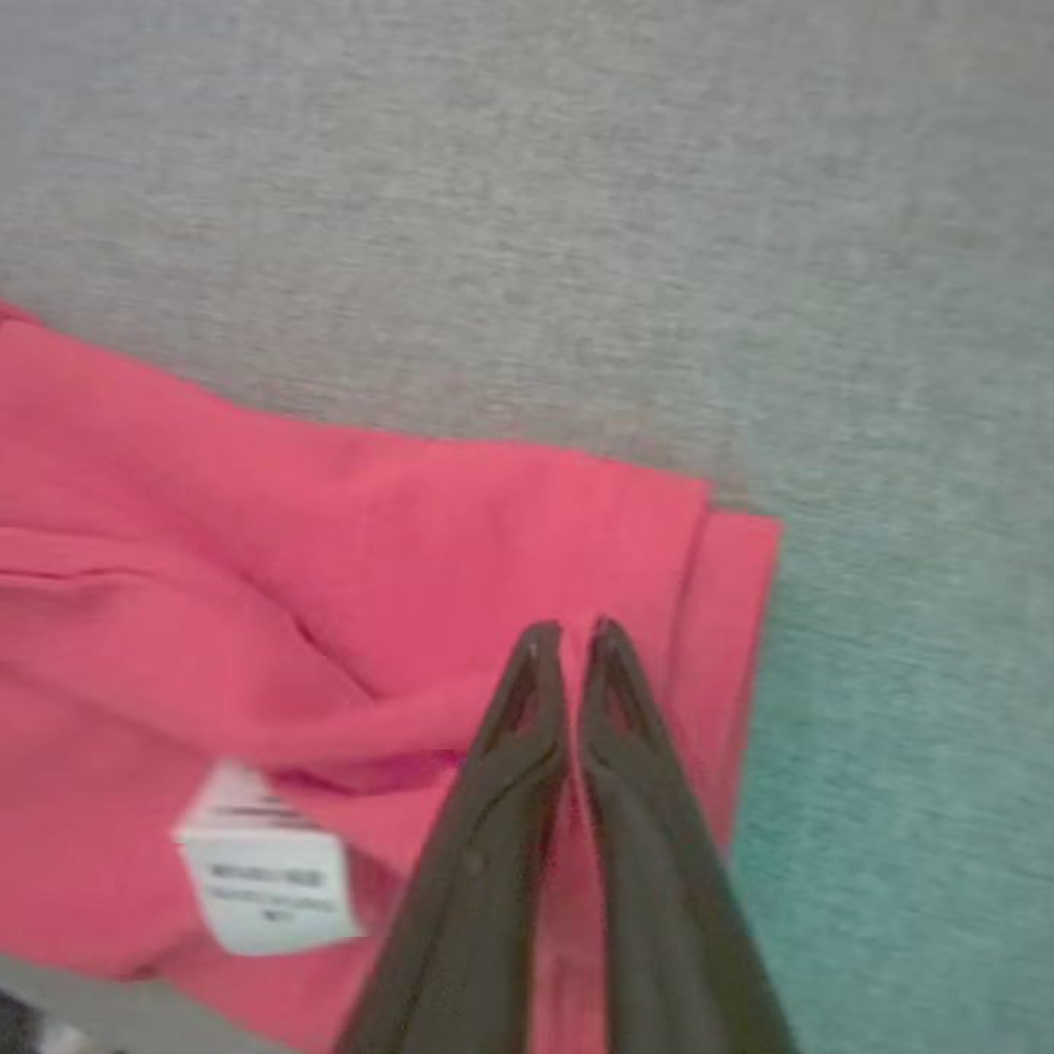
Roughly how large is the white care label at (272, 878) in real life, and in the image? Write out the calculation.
Real size ≈ 3.3 cm
Endpoints: (232, 762), (298, 952)
Size in the image = √((298 − 232)² + (952 − 762)²) = 201 px
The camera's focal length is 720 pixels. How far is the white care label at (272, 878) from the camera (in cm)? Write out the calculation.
Distance = focal length × real size ÷ size in the image = 720 × 3.3 ÷ 201 = 11.8 cm
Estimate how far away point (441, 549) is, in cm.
12.2
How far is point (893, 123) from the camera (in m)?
0.123
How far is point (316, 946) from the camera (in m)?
0.118
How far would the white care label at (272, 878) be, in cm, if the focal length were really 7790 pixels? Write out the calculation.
Distance = focal length × real size ÷ size in the image = 7790 × 3.3 ÷ 201 = 127.9 cm
